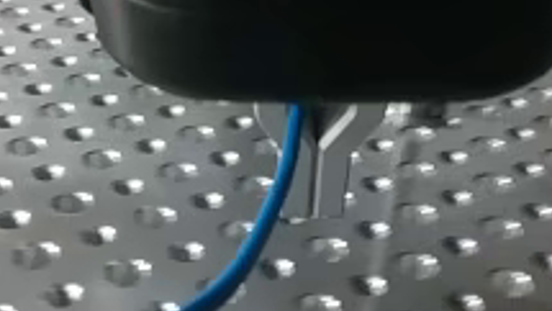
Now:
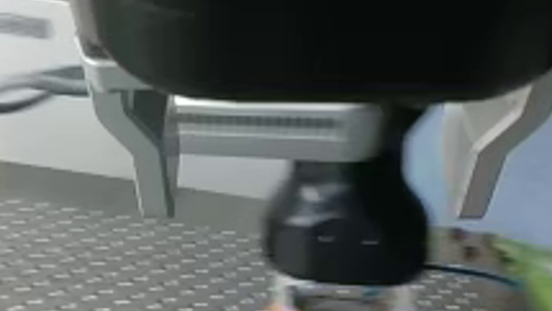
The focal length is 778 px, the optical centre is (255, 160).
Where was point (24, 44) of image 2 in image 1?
out of view
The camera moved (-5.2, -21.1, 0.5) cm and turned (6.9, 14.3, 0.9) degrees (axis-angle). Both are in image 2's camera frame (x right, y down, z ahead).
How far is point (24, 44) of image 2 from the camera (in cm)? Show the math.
Match in image 1: out of view, so can't triangulate
Estimated depth ~ 104.3 cm
